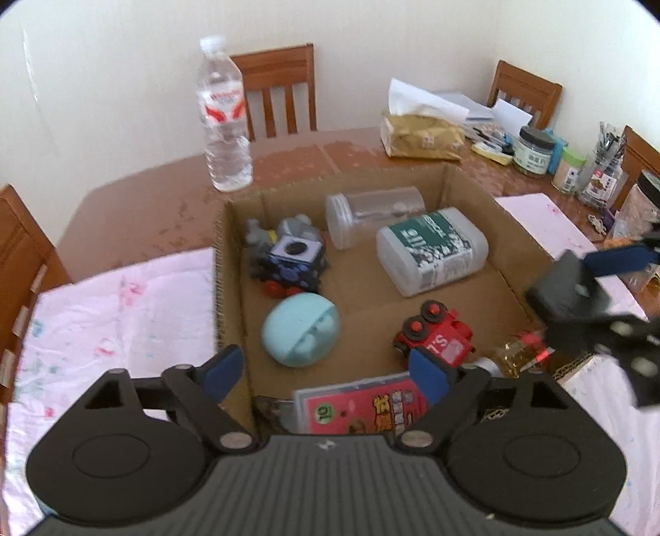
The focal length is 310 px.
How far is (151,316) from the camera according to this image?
260 mm

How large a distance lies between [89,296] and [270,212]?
0.235 metres

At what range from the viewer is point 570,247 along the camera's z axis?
1.042 feet

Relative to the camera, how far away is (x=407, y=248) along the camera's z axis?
0.781 feet

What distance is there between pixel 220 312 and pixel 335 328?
83mm

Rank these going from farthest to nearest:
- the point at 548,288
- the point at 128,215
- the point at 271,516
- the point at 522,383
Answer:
1. the point at 128,215
2. the point at 548,288
3. the point at 522,383
4. the point at 271,516

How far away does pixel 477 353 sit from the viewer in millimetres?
215

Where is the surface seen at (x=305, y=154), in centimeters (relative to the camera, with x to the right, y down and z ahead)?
(-3.7, -20.3, 48.2)

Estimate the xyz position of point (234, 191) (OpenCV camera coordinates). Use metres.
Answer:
(-0.131, -0.122, 0.413)

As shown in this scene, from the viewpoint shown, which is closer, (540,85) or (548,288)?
(548,288)

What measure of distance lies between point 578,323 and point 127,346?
0.333 meters

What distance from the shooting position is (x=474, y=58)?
105.5 centimetres

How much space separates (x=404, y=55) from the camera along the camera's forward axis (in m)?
1.010

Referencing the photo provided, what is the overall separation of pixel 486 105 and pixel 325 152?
1.219 metres

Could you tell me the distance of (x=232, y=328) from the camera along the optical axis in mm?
196

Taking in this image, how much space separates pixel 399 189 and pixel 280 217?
0.391 feet

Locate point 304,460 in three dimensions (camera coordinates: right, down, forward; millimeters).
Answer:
(-5, 36, 53)

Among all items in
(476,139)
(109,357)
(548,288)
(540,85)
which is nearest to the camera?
(548,288)

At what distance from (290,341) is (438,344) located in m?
0.099

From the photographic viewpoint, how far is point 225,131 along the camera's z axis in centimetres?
34.8

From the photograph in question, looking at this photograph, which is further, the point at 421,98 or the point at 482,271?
the point at 421,98

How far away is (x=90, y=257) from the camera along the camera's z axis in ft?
1.091

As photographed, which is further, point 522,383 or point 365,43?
point 365,43
